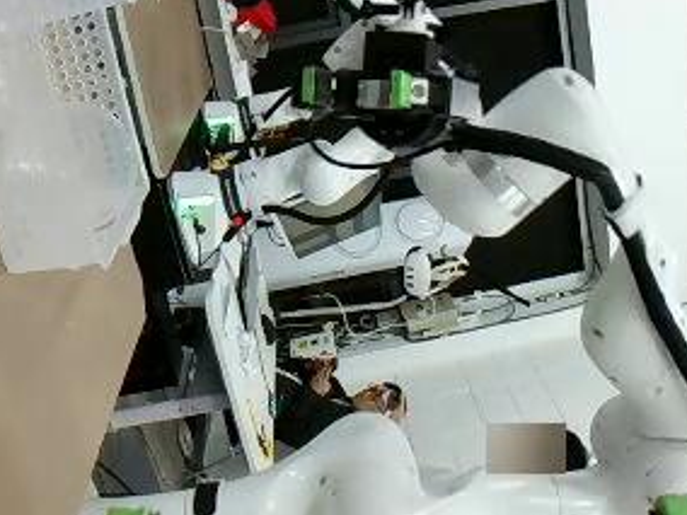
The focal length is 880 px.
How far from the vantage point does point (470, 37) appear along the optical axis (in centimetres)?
476.4

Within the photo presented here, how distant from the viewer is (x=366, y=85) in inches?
24.82

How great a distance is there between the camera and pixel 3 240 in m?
0.58

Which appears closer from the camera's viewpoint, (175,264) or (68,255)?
(68,255)

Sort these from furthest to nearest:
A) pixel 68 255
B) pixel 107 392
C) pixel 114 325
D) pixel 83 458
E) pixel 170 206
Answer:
1. pixel 170 206
2. pixel 114 325
3. pixel 107 392
4. pixel 83 458
5. pixel 68 255

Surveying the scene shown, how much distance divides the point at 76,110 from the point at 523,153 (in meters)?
0.39

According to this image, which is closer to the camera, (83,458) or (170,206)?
(83,458)

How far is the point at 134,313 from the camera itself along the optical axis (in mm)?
914

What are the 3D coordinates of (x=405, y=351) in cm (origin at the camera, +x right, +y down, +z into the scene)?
(35.4, 54.6, 504.0)

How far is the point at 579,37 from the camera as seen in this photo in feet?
15.35

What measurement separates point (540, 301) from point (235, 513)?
14.377 ft

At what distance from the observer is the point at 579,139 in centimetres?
76.0

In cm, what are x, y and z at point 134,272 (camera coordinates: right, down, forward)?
(-23.1, 1.5, 94.9)

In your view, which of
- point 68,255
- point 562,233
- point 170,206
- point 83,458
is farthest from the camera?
point 562,233

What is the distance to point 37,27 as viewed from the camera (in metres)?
0.53

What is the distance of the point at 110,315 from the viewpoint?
0.83m

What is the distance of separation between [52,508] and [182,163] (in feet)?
5.81

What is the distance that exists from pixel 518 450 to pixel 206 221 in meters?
0.98

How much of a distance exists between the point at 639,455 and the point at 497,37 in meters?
4.23

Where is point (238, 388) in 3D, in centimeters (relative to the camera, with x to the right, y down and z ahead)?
(-25.3, 31.0, 206.6)

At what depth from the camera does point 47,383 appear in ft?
2.05

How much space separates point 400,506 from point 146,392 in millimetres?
2337

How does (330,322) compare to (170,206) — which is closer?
(170,206)
